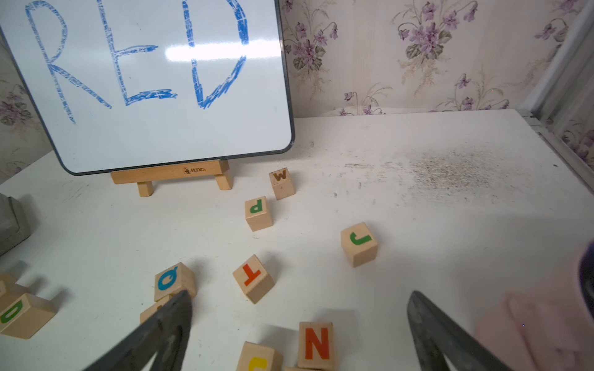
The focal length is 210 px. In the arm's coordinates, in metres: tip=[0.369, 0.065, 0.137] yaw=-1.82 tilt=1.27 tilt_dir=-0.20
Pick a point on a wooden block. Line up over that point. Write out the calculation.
Wooden block: at (254, 280)
Spot straight below the gripper: (320, 351)
Gap right in the picture: about -0.063 m
Gap up in the picture: about 0.056 m
Picture right, in the arm's axes = (cos(yaw), sin(yaw)) = (cos(-1.82), sin(-1.82)) = (-0.247, -0.969)
Picture up, in the arm's axes = (-sin(yaw), cos(yaw)) = (0.969, -0.247)
Move = gap right * picture right + gap up * picture up = -0.063 * (-0.247, -0.969) + 0.056 * (0.969, -0.247) = (0.070, 0.047) m
New position = tip + move = (0.369, 0.065) + (0.070, 0.047) = (0.439, 0.112) m
Length of the move = sqrt(0.070^2 + 0.047^2) = 0.084 m
Lined up to begin with (within 0.02 m)? 0.084 >= 0.02, so no
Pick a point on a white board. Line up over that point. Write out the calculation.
White board: at (155, 83)
Spot straight below the gripper: (320, 351)
Gap right in the picture: about -0.207 m
Gap up in the picture: about 0.277 m
Picture right, in the arm's axes = (cos(yaw), sin(yaw)) = (cos(-1.82), sin(-1.82)) = (-0.247, -0.969)
Picture up, in the arm's axes = (-sin(yaw), cos(yaw)) = (0.969, -0.247)
Move = gap right * picture right + gap up * picture up = -0.207 * (-0.247, -0.969) + 0.277 * (0.969, -0.247) = (0.320, 0.132) m
New position = tip + move = (0.369, 0.065) + (0.320, 0.132) = (0.689, 0.197) m
Length of the move = sqrt(0.320^2 + 0.132^2) = 0.346 m
Lined up to begin with (within 0.02 m)? 0.346 >= 0.02, so no
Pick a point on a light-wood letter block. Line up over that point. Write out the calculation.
Light-wood letter block: at (176, 279)
Spot straight below the gripper: (320, 351)
Gap right in the picture: about -0.153 m
Gap up in the picture: about 0.062 m
Picture right, in the arm's axes = (cos(yaw), sin(yaw)) = (cos(-1.82), sin(-1.82)) = (-0.247, -0.969)
Picture up, in the arm's axes = (-sin(yaw), cos(yaw)) = (0.969, -0.247)
Move = gap right * picture right + gap up * picture up = -0.153 * (-0.247, -0.969) + 0.062 * (0.969, -0.247) = (0.098, 0.133) m
New position = tip + move = (0.369, 0.065) + (0.098, 0.133) = (0.467, 0.198) m
Length of the move = sqrt(0.098^2 + 0.133^2) = 0.165 m
Lined up to begin with (within 0.02 m)? 0.165 >= 0.02, so no
